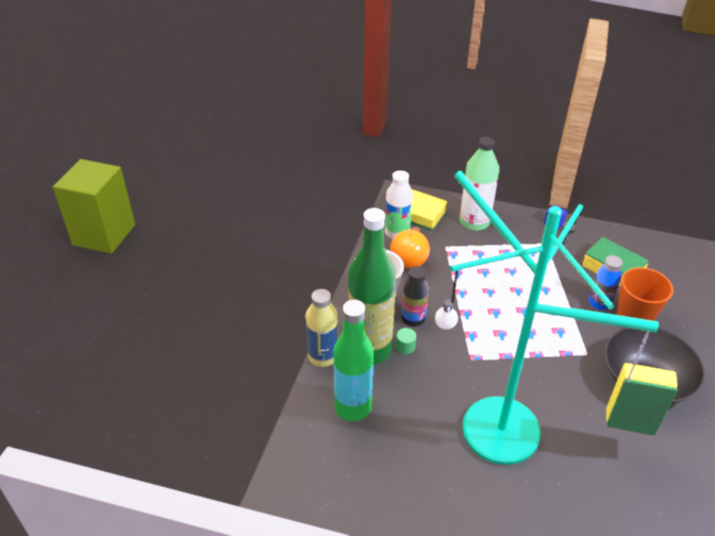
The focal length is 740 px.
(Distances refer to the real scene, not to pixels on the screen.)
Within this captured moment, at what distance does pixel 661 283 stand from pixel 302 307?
1270mm

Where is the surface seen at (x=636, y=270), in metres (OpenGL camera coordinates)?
(0.511, -0.005, -1.323)

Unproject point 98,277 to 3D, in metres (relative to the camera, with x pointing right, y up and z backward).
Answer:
(-0.837, -0.029, -2.445)

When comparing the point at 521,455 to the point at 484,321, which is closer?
the point at 521,455

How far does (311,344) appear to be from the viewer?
48.65 inches

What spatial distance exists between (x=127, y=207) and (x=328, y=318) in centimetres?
157.4

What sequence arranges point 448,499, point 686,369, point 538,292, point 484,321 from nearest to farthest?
point 538,292
point 448,499
point 686,369
point 484,321

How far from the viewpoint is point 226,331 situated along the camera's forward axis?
2.276 metres

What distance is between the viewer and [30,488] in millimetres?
526

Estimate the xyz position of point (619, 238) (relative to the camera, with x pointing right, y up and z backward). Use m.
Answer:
(0.550, 0.061, -1.519)

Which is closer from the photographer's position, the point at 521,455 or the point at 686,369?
the point at 521,455

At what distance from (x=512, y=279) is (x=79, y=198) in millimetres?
1537

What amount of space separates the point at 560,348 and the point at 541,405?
137 millimetres

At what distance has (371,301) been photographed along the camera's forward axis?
116.0 centimetres

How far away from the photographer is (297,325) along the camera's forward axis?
2294 millimetres

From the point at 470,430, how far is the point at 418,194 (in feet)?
1.931

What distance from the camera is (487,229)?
1.537 metres

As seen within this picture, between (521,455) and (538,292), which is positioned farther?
(521,455)

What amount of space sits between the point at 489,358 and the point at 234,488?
0.907 meters

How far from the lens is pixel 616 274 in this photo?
51.69 inches

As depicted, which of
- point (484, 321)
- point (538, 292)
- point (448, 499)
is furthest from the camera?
point (484, 321)

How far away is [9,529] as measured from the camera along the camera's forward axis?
1811 mm

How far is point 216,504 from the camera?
19.90 inches
